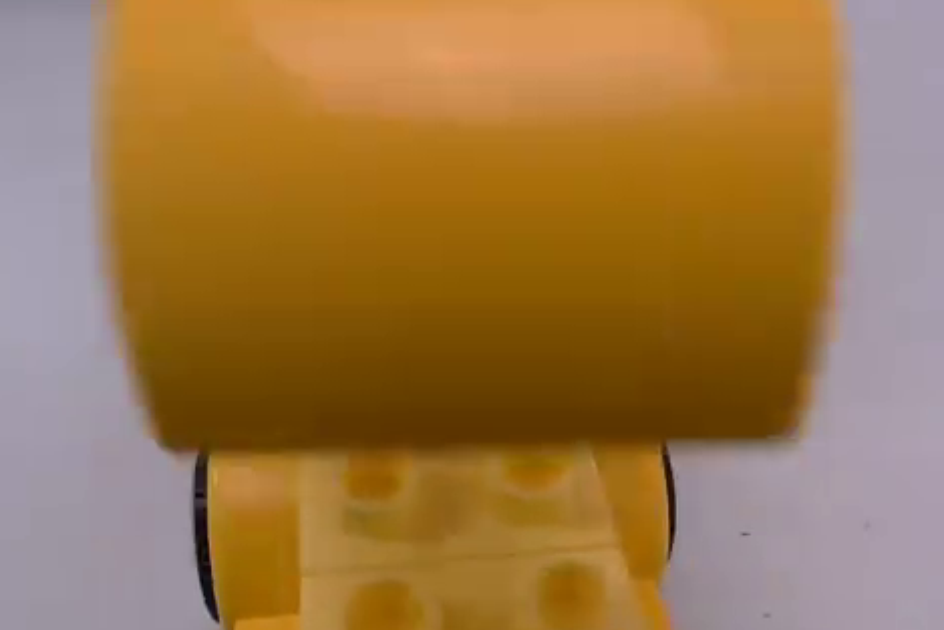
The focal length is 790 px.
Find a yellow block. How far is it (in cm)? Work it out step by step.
Pixel: (492, 184)
Endpoints: (103, 186), (836, 186)
Size in pixels = 836 - 103 = 733 px
True size ≈ 3.3 cm
Depth = focal length × true size / size in pixels = 790 × 3.3 / 733 = 3.6 cm
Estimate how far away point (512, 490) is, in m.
0.081
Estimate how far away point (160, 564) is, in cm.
12.0
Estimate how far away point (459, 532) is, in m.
0.078
